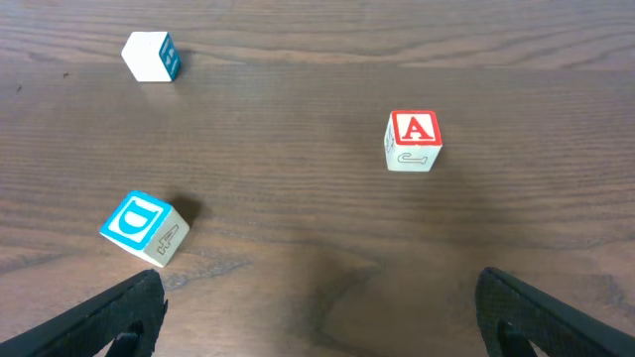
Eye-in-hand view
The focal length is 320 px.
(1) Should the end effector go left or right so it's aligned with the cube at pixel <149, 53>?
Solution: left
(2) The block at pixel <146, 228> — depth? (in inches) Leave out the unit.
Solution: 6.8
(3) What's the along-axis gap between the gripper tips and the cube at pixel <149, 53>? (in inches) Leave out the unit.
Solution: 7.8
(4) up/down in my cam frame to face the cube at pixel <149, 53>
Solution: up
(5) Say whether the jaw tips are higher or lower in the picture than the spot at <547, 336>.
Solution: higher
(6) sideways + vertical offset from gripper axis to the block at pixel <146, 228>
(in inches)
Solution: 3.6 to the left, then 1.0 down
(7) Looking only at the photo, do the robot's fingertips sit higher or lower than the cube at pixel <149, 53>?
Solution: lower
